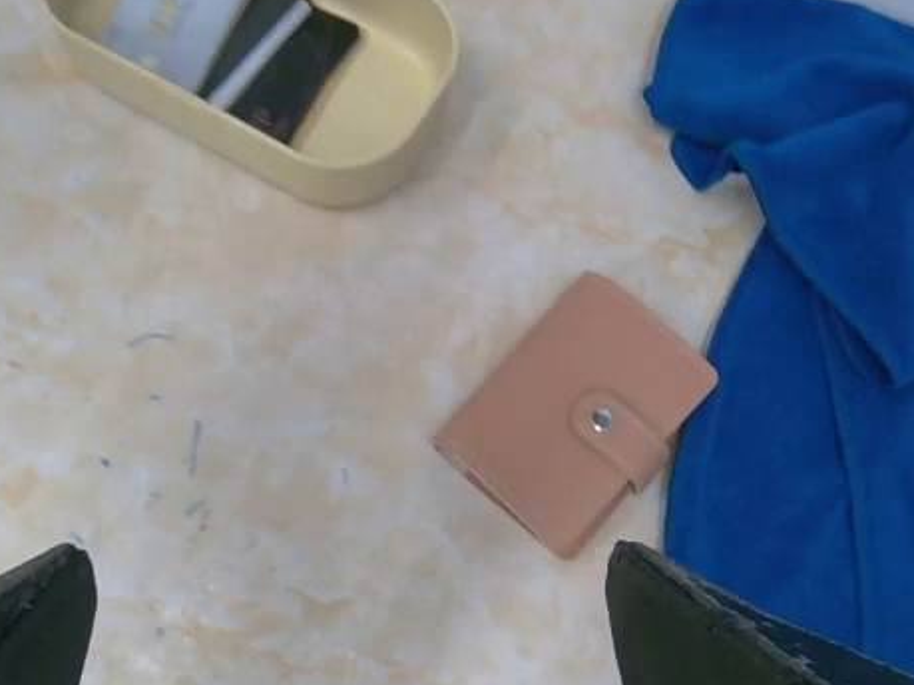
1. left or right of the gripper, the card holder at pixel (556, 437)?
right
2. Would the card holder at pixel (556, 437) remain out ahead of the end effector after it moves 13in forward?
no
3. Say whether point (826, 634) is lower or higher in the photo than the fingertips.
lower
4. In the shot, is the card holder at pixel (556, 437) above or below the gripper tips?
above
